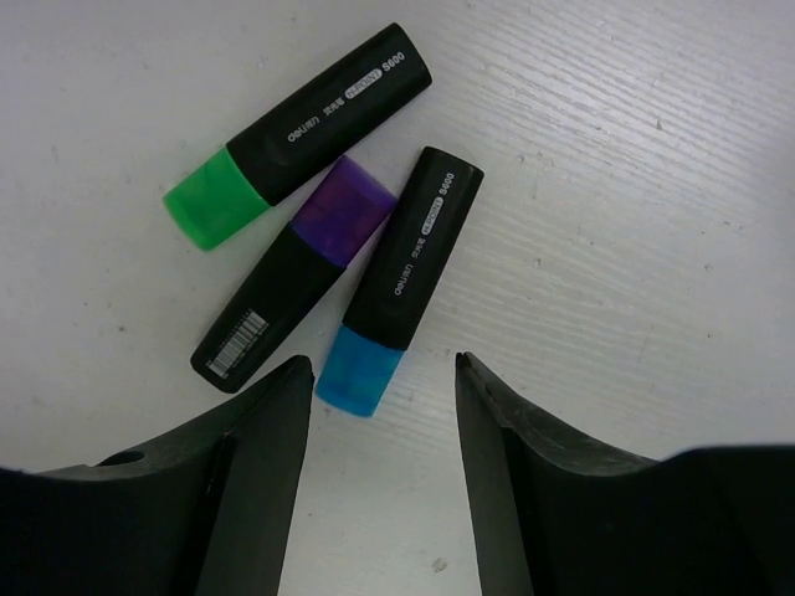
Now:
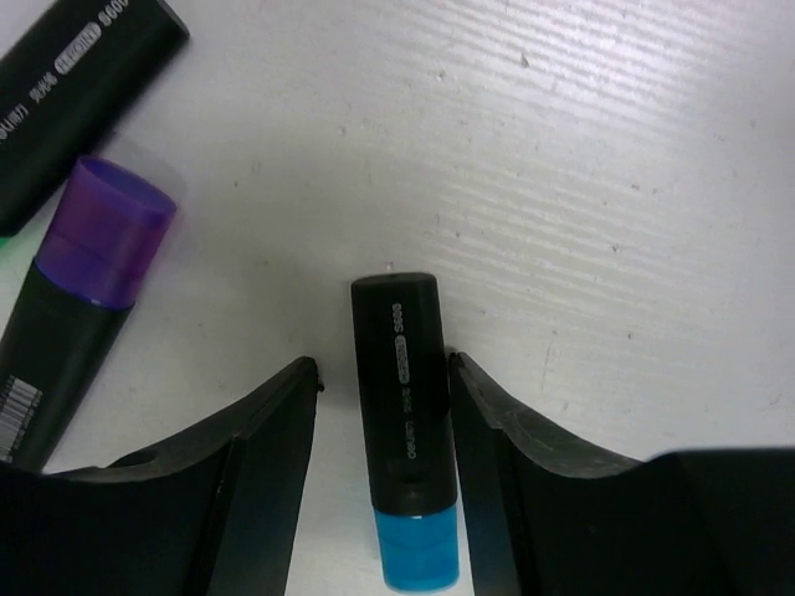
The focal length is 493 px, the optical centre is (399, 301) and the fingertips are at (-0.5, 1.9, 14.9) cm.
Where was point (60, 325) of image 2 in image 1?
[299, 273]
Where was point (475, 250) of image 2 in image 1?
[602, 256]
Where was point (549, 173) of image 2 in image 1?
[665, 207]
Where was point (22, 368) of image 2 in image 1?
[259, 303]
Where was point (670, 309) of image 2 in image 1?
[743, 318]
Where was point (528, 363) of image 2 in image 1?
[628, 348]
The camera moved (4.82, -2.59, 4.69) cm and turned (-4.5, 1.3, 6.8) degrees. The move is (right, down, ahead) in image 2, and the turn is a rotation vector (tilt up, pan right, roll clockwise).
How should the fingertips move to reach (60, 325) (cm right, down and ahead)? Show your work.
In image 1: (299, 273)
Lens distortion: small
With the camera's turn undone = (299, 273) rotated by (4.5, -1.3, -6.8) degrees = (282, 247)
Disparity in x = 282 - 60 = 222 px
Pixels from centre = 282 - 399 = -117 px
Depth = (focal length * move right - pixels from centre * move ahead) / disparity = (493 * 4.82 - (-117) * 4.69) / 222 = (2376.26 - (-548.73)) / 222 = 2924.99 / 222 = 13.2 cm
Right of the camera = (x - centre x) * depth / focal length = (60 - 399) * 13.2 / 493 = -9.1 cm
Down from the camera = (y - centre y) * depth / focal length = (325 - 301) * 13.2 / 493 = 0.6 cm
Offset = (right, down, depth) - fingertips = (-9.1, 0.6, 13.2) - (-0.5, 1.9, 14.9) = (-8.6, -1.3, -1.7) cm
If I closed now, would that point be between the fingertips? no
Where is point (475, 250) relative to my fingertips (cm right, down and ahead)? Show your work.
In image 1: (602, 256)
Lens distortion: small
With the camera's turn undone = (602, 256) rotated by (4.5, -1.3, -6.8) degrees = (582, 194)
Disparity in x = 582 - 475 = 107 px
Pixels from centre = 582 - 399 = 183 px
Depth = (focal length * move right - pixels from centre * move ahead) / disparity = (493 * 4.82 - 183 * 4.69) / 107 = (2376.26 - 858.27) / 107 = 1517.99 / 107 = 14.2 cm
Right of the camera = (x - centre x) * depth / focal length = (475 - 399) * 14.2 / 493 = 2.2 cm
Down from the camera = (y - centre y) * depth / focal length = (250 - 301) * 14.2 / 493 = -1.5 cm
Offset = (right, down, depth) - fingertips = (2.2, -1.5, 14.2) - (-0.5, 1.9, 14.9) = (2.7, -3.4, -0.7) cm
If I closed now, would that point be between the fingertips? no
